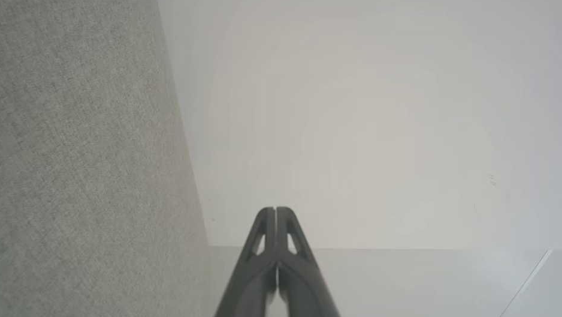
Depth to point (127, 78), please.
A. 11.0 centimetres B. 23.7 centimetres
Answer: B. 23.7 centimetres
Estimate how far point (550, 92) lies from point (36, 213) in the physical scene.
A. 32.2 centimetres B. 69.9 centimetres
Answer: B. 69.9 centimetres
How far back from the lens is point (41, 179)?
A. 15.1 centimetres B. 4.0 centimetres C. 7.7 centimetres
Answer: A. 15.1 centimetres
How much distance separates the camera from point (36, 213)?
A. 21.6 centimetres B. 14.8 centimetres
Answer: B. 14.8 centimetres
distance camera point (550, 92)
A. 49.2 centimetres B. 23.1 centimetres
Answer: A. 49.2 centimetres
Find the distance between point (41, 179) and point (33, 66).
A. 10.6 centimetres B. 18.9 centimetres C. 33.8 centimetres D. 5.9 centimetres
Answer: D. 5.9 centimetres
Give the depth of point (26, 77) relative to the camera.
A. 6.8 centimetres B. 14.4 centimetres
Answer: B. 14.4 centimetres
